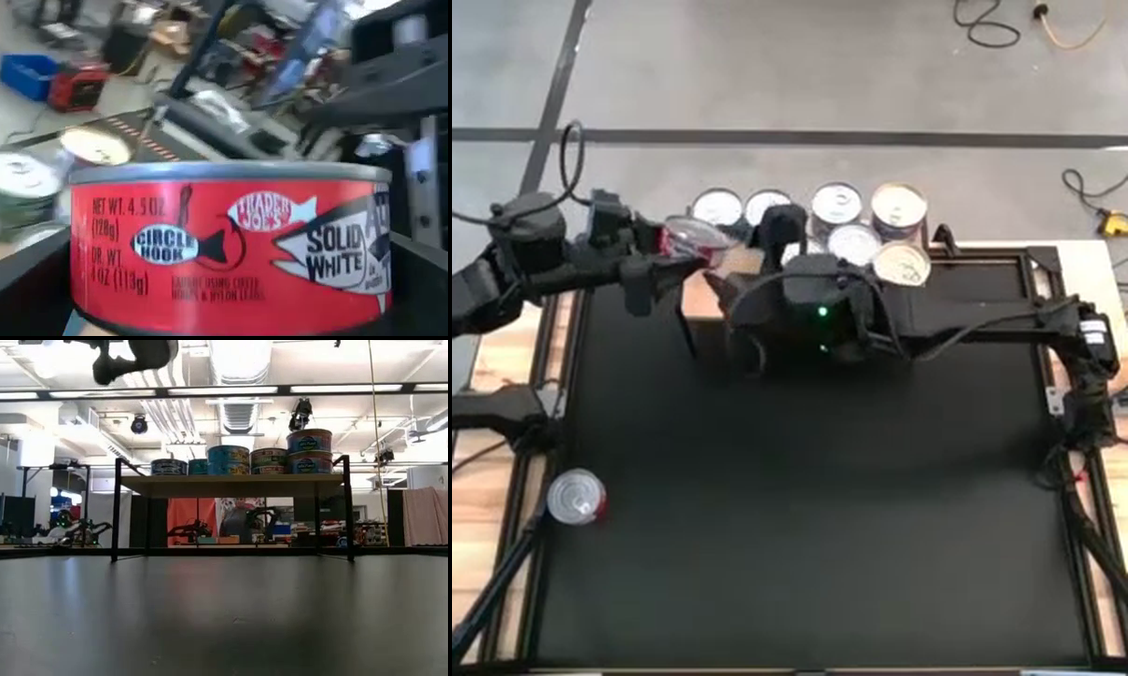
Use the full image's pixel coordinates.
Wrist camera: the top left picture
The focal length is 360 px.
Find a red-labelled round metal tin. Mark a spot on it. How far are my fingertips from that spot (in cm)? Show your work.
Where the fingertips would meet: pixel (226, 241), depth ≈ 11.0 cm
Red-labelled round metal tin: pixel (230, 252), depth ≈ 6.8 cm
Ahead = object depth - fingertip depth = 6.8 - 11.0 = -4.2 cm
Right of the fingertips ≈ -0.3 cm
Down from the fingertips ≈ -0.5 cm
Distance = √(ahead² + right² + down²) = √((-4.2)² + (-0.3)² + (-0.5)²) = 4.2 cm
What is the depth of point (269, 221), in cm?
6.8
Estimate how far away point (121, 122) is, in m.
3.260
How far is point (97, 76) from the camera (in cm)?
299.3
